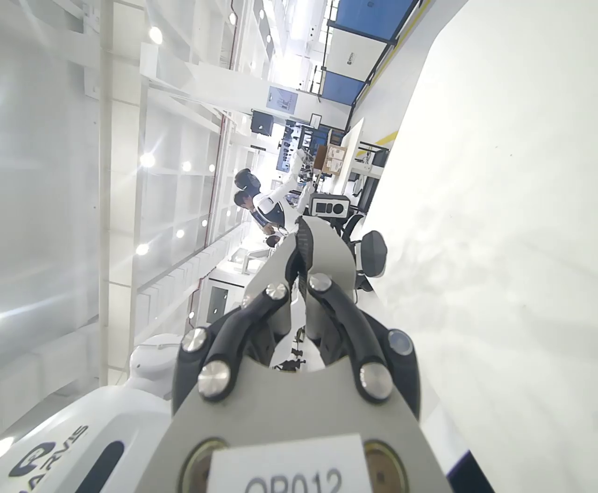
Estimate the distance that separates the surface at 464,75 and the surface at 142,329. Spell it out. Four thousand eight hundred thirty-six millimetres.
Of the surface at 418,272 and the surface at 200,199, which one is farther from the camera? The surface at 200,199.
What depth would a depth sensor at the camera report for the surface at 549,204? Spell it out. One hundred seventy-seven millimetres.
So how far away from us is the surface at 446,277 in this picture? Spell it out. Two hundred sixty-nine millimetres.
